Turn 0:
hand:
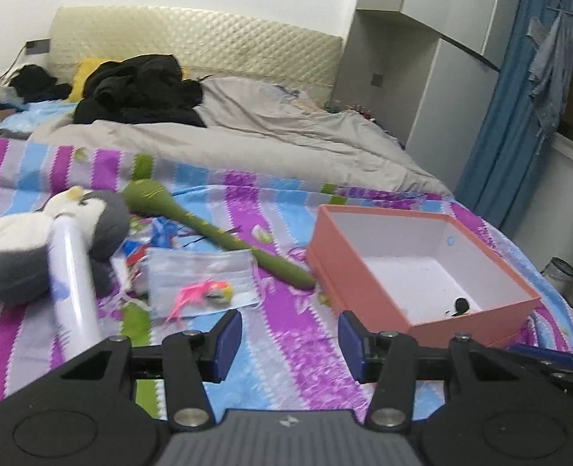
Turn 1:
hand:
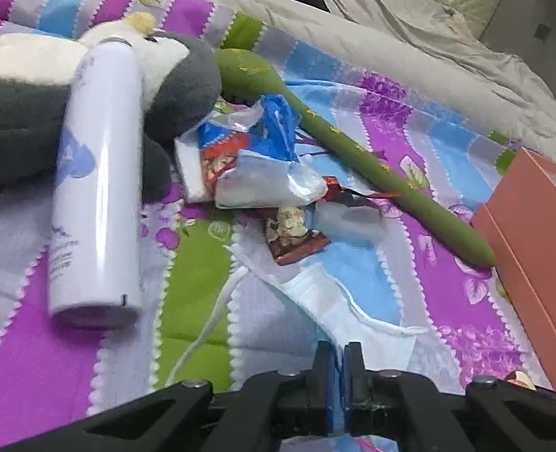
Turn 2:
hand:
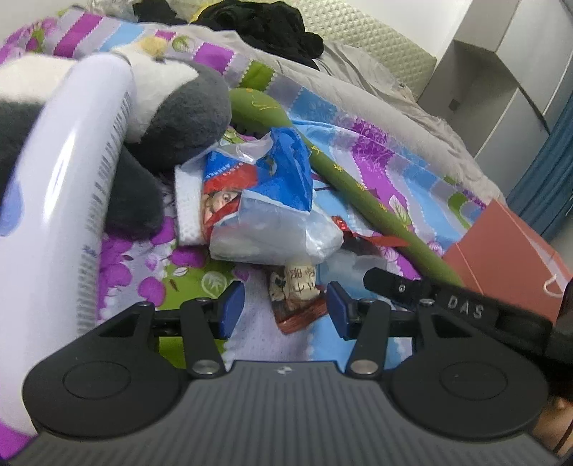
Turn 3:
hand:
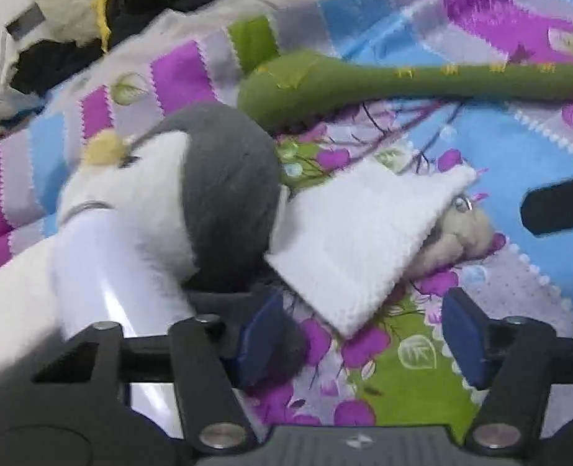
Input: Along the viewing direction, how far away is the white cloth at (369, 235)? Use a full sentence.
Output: The white cloth at (369, 235) has a depth from the camera of 10.1 inches.
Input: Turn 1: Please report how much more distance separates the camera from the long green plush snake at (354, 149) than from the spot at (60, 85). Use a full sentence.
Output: The depth offset of the long green plush snake at (354, 149) relative to the spot at (60, 85) is 7.9 inches.
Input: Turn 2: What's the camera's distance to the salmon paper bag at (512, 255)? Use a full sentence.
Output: The salmon paper bag at (512, 255) appears at a camera distance of 9.0 inches.
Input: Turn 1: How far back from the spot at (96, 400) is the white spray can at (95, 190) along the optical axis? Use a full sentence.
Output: The depth gap between the spot at (96, 400) and the farther white spray can at (95, 190) is 1.5 inches.
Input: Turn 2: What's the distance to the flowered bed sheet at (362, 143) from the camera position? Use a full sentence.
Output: The depth of the flowered bed sheet at (362, 143) is 17.2 inches.
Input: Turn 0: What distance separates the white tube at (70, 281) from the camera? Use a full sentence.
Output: The camera sees the white tube at (70, 281) at a depth of 14.0 inches.
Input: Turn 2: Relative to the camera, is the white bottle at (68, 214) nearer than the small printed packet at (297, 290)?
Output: Yes.
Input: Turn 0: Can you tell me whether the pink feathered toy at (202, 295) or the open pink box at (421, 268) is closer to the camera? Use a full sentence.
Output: Of the pink feathered toy at (202, 295) and the open pink box at (421, 268), the camera is closer to the pink feathered toy.
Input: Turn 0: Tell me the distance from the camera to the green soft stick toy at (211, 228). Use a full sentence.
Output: The green soft stick toy at (211, 228) is at a depth of 24.5 inches.
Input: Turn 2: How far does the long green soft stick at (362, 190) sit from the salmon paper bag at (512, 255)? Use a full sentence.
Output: In the real scene, the salmon paper bag at (512, 255) and the long green soft stick at (362, 190) are separated by 8.2 inches, point to point.
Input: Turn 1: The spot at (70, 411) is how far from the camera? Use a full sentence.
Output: The spot at (70, 411) appears at a camera distance of 7.7 inches.
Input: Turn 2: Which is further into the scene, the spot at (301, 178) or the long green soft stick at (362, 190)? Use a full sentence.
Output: Between the spot at (301, 178) and the long green soft stick at (362, 190), the more distant from the lens is the long green soft stick at (362, 190).
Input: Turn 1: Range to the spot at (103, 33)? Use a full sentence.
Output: The scene depth at the spot at (103, 33) is 13.5 inches.
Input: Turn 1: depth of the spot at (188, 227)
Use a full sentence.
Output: Seen from the camera, the spot at (188, 227) lies at a depth of 13.5 inches.
